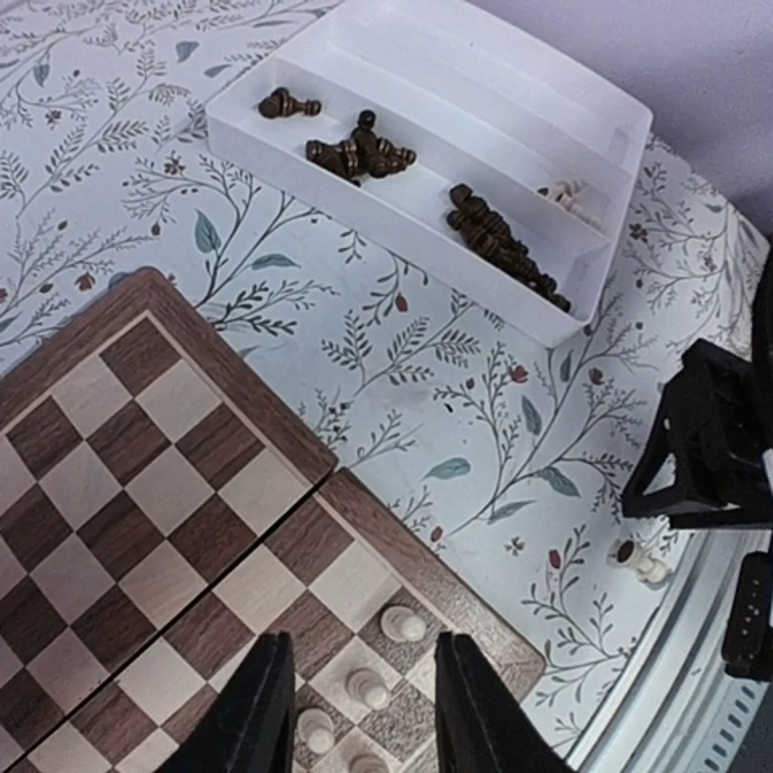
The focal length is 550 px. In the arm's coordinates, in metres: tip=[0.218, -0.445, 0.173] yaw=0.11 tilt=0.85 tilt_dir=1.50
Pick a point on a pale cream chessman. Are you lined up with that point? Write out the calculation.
Pale cream chessman: at (403, 627)
Where the gripper would land, going straight down: (300, 620)
Error right in the image ≈ 0.042 m
Error up in the image ≈ -0.003 m
Image right, in the arm's axes = (cos(yaw), sin(yaw)) = (cos(0.11), sin(0.11)) = (0.994, 0.110)
Image up, in the arm's axes = (-sin(yaw), cos(yaw)) = (-0.110, 0.994)
Move = error right × image right + error up × image up = 0.042 × (0.994, 0.110) + (-0.003) × (-0.110, 0.994) = (0.042, 0.002) m
New position = tip + move = (0.218, -0.445) + (0.042, 0.002) = (0.260, -0.443) m
Distance to move = √(0.042² + 0.002²) = 0.042 m
Lined up (within 0.02 m)? 0.042 ≥ 0.02, so no
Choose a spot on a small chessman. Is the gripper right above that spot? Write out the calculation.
Small chessman: at (482, 226)
Where the gripper would land, going straight down: (300, 620)
Error right in the image ≈ 0.105 m
Error up in the image ≈ 0.226 m
Image right, in the arm's axes = (cos(yaw), sin(yaw)) = (cos(0.11), sin(0.11)) = (0.994, 0.110)
Image up, in the arm's axes = (-sin(yaw), cos(yaw)) = (-0.110, 0.994)
Move = error right × image right + error up × image up = 0.105 × (0.994, 0.110) + 0.226 × (-0.110, 0.994) = (0.080, 0.236) m
New position = tip + move = (0.218, -0.445) + (0.080, 0.236) = (0.298, -0.209) m
Distance to move = √(0.080² + 0.236²) = 0.249 m
Lined up (within 0.02 m)? 0.249 ≥ 0.02, so no
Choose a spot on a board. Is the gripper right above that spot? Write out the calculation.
Board: at (131, 459)
Where the gripper would land, going straight down: (300, 620)
Error right in the image ≈ -0.079 m
Error up in the image ≈ 0.066 m
Image right, in the arm's axes = (cos(yaw), sin(yaw)) = (cos(0.11), sin(0.11)) = (0.994, 0.110)
Image up, in the arm's axes = (-sin(yaw), cos(yaw)) = (-0.110, 0.994)
Move = error right × image right + error up × image up = -0.079 × (0.994, 0.110) + 0.066 × (-0.110, 0.994) = (-0.086, 0.057) m
New position = tip + move = (0.218, -0.445) + (-0.086, 0.057) = (0.132, -0.388) m
Distance to move = √((-0.086)² + 0.057²) = 0.103 m
Lined up (within 0.02 m)? 0.103 ≥ 0.02, so no
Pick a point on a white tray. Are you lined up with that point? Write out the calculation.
White tray: at (503, 116)
Where the gripper would land, going straight down: (300, 620)
Error right in the image ≈ 0.137 m
Error up in the image ≈ 0.339 m
Image right, in the arm's axes = (cos(yaw), sin(yaw)) = (cos(0.11), sin(0.11)) = (0.994, 0.110)
Image up, in the arm's axes = (-sin(yaw), cos(yaw)) = (-0.110, 0.994)
Move = error right × image right + error up × image up = 0.137 × (0.994, 0.110) + 0.339 × (-0.110, 0.994) = (0.099, 0.352) m
New position = tip + move = (0.218, -0.445) + (0.099, 0.352) = (0.317, -0.093) m
Distance to move = √(0.099² + 0.352²) = 0.366 m
Lined up (within 0.02 m)? 0.366 ≥ 0.02, so no
